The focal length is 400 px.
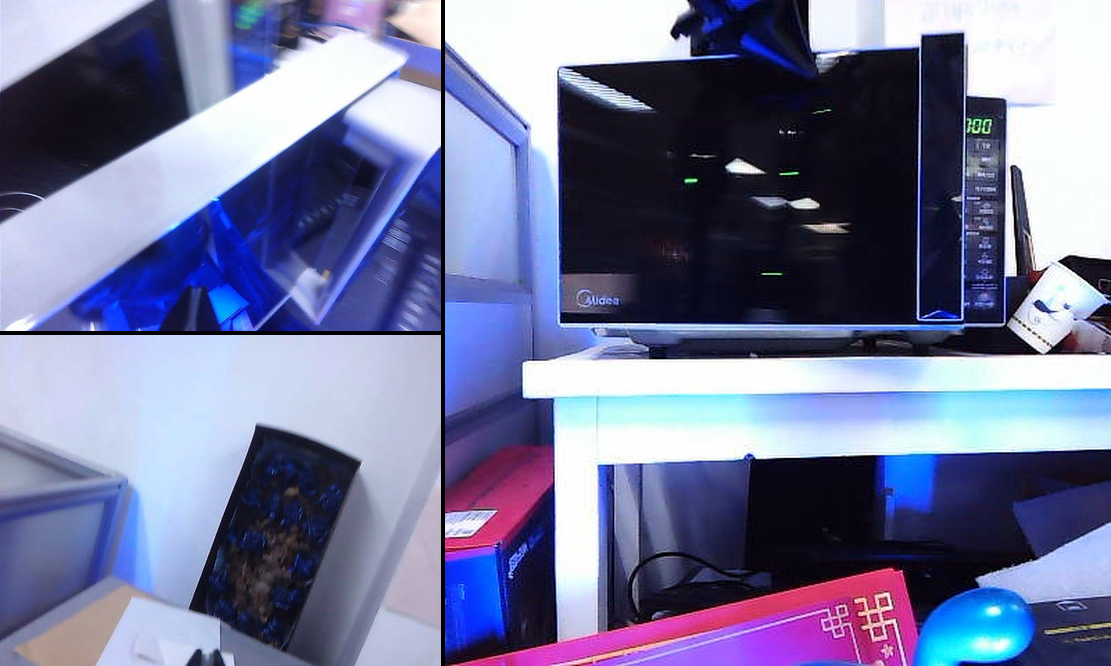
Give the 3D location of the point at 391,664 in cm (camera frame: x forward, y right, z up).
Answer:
(65.1, 28.7, -27.6)

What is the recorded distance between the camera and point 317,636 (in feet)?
2.91

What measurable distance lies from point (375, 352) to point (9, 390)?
2.991 ft

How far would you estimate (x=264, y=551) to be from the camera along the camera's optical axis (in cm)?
79.5

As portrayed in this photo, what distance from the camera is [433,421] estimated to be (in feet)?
2.45

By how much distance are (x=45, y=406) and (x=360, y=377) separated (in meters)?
0.77

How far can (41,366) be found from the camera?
3.389 feet

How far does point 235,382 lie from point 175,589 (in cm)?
51.5

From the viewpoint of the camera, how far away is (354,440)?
0.80m

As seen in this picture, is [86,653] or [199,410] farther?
[199,410]

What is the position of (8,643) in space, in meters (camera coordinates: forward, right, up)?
(0.482, -0.249, -0.168)

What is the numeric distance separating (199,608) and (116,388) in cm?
55.4

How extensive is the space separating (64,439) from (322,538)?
699mm

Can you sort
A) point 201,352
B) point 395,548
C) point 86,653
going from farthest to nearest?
1. point 201,352
2. point 395,548
3. point 86,653

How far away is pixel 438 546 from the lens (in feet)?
1.98

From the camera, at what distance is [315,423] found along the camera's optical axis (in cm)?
82.3

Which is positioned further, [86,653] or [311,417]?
[311,417]

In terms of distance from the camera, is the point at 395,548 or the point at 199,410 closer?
the point at 395,548

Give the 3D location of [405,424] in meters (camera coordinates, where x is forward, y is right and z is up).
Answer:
(0.764, 0.364, 0.150)

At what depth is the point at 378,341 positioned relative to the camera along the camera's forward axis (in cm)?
75.8

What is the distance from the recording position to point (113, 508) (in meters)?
0.94

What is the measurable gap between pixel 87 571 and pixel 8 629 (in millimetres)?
222

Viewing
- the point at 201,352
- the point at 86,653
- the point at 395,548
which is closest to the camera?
the point at 86,653
